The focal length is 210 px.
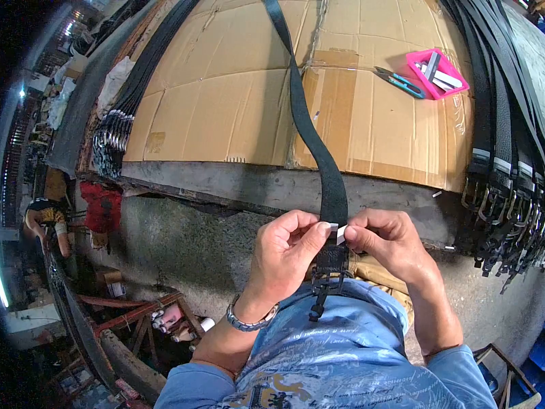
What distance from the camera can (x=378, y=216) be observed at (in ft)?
0.71

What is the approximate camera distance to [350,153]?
30.0 centimetres

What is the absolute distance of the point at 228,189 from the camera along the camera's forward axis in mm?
386

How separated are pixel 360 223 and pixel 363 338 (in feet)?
0.61

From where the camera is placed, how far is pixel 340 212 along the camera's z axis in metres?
0.23

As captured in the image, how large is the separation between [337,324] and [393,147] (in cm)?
29.4

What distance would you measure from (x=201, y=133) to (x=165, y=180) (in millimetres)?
138

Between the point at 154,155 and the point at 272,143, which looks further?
the point at 154,155

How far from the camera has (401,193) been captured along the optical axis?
28.6 centimetres

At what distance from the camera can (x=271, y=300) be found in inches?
8.60

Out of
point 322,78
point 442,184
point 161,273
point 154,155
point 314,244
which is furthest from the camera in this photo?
point 161,273

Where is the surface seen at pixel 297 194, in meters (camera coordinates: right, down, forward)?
(0.041, -0.016, 0.341)

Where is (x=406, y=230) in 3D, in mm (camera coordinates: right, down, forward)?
(148, 28, 197)

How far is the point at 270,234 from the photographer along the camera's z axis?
0.743 feet

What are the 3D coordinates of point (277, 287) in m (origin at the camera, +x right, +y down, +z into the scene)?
(0.004, 0.089, 0.212)

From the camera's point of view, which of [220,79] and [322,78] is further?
[220,79]

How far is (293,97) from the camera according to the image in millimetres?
305

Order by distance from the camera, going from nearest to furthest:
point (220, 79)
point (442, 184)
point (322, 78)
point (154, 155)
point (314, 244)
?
point (314, 244) → point (442, 184) → point (322, 78) → point (220, 79) → point (154, 155)

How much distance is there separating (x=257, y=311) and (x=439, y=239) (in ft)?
0.99

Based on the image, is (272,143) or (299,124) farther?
(272,143)

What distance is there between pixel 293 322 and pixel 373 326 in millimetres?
139

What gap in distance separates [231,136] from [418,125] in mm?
331

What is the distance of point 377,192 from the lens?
11.82 inches
